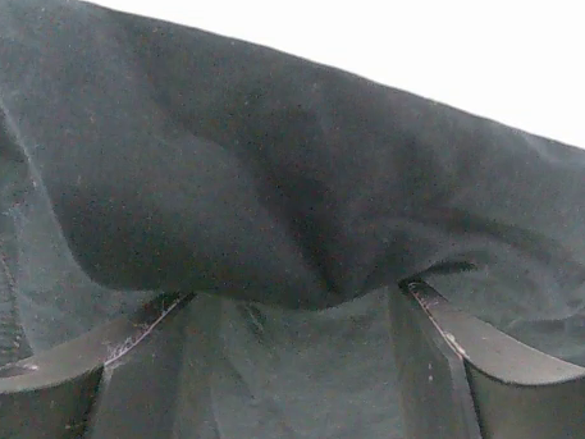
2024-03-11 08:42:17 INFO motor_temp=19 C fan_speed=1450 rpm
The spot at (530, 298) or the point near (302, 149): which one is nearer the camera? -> the point near (302, 149)
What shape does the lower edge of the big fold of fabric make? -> A drooping, wavy curve
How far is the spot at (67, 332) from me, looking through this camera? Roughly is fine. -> 140 mm
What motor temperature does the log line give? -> The log line gives a motor temperature of 19 C.
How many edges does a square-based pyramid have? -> Eight edges
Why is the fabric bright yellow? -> It isn't; it's dark grey.
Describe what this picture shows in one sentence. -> A close-up of dark grey fabric with a large drooping fold, with two gripper fingers reaching in from the bottom and a plain white area at the top right.
